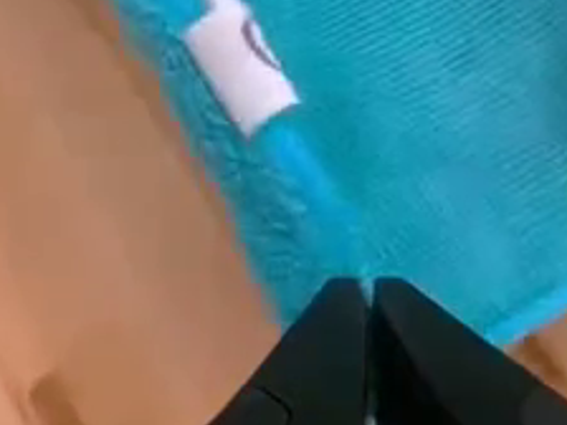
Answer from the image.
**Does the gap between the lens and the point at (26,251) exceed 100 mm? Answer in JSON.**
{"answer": true}

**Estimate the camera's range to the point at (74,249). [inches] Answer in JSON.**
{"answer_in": 9.1}

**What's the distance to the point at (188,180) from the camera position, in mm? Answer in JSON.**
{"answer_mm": 215}

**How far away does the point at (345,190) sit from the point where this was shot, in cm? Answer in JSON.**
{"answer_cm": 18.1}

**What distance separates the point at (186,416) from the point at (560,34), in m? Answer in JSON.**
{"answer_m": 0.130}

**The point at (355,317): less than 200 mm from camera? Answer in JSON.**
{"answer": true}

